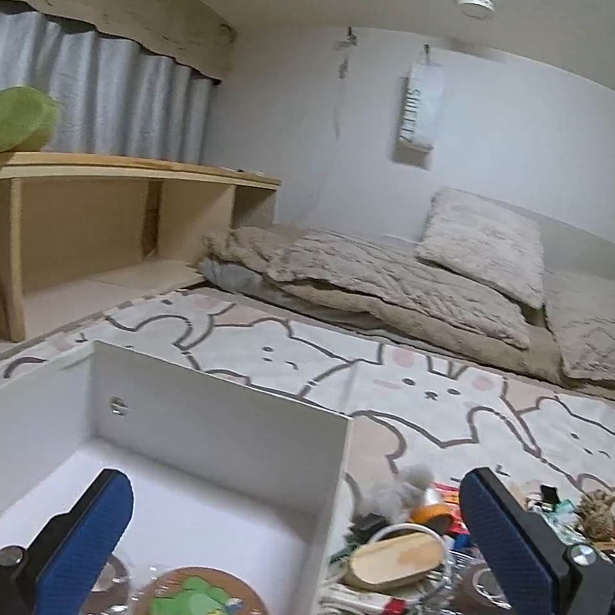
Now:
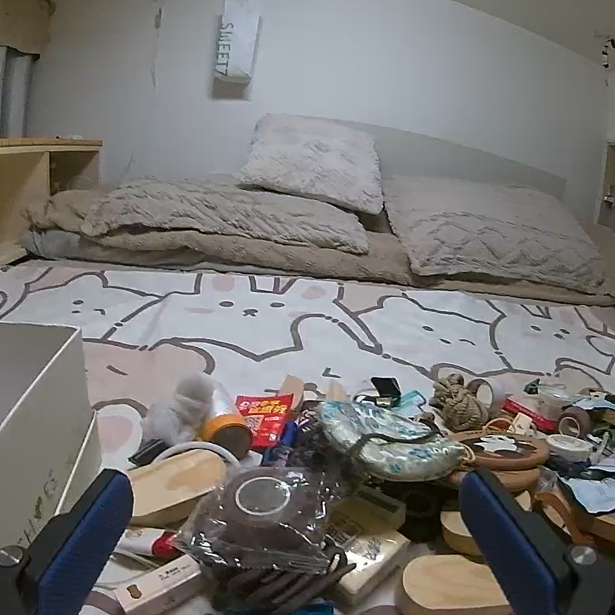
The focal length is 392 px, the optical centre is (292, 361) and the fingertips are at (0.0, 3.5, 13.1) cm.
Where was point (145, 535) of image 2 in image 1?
[374, 599]
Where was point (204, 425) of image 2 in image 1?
[418, 509]
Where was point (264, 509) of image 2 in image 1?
[493, 592]
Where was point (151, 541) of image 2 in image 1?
[381, 605]
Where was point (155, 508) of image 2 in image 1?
[388, 578]
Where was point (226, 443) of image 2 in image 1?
[436, 528]
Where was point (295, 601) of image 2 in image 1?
out of view
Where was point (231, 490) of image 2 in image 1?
[470, 574]
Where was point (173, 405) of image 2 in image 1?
[399, 490]
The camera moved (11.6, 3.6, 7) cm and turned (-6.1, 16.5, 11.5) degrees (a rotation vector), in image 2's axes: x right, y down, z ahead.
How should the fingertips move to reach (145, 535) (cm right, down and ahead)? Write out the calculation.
Match in image 1: (374, 599)
Lens distortion: too large to triangulate
Depth ≈ 22.7 cm
Right of the camera ≈ -9.7 cm
Down from the camera ≈ 11.5 cm
Offset = (right, down, depth) - fingertips = (-9.7, 11.5, 22.7) - (0.0, 3.5, 13.1) = (-9.7, 8.0, 9.6) cm
Between the fingers? no
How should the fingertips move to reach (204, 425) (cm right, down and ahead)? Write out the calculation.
Match in image 1: (418, 509)
Lens distortion: too large to triangulate
Depth ≈ 32.1 cm
Right of the camera ≈ -7.3 cm
Down from the camera ≈ 5.4 cm
Offset = (right, down, depth) - fingertips = (-7.3, 5.4, 32.1) - (0.0, 3.5, 13.1) = (-7.3, 1.9, 19.0) cm
Between the fingers? no
